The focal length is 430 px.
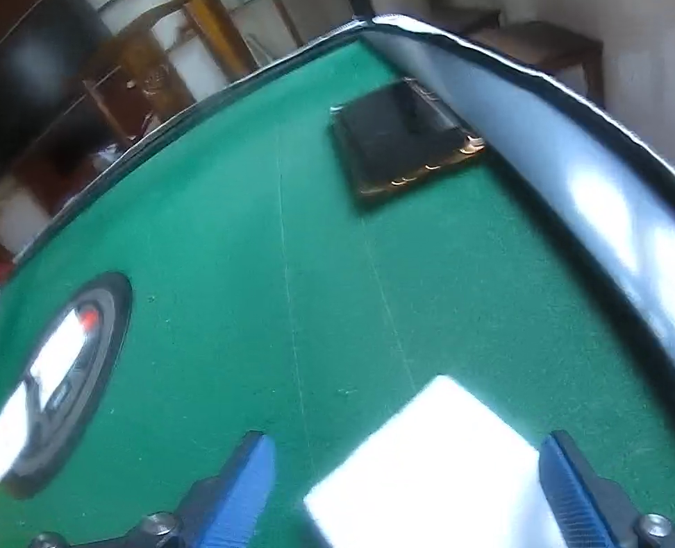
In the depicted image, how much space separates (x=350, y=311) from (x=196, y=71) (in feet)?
8.246

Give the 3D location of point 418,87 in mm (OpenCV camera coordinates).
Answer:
(62, -158, 333)

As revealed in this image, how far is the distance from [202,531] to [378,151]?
0.253 metres

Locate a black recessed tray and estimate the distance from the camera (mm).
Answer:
[404, 135], 283 mm

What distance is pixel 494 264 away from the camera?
0.621 ft

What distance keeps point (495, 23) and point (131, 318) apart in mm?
1688

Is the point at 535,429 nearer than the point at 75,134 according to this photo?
Yes

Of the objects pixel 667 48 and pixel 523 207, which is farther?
pixel 667 48

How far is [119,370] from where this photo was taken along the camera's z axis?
270 mm

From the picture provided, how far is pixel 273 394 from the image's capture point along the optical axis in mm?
195

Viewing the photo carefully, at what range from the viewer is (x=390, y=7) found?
5.796 feet

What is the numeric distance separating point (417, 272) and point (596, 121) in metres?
0.147

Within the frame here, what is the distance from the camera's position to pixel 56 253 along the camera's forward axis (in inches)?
22.21

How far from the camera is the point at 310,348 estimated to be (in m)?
0.204

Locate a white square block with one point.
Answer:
[438,524]

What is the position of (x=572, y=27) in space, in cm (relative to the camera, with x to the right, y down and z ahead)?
(65.9, -77.4, 99.5)

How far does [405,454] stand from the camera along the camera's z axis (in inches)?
5.62

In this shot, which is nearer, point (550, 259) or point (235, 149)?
point (550, 259)

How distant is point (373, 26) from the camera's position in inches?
21.34
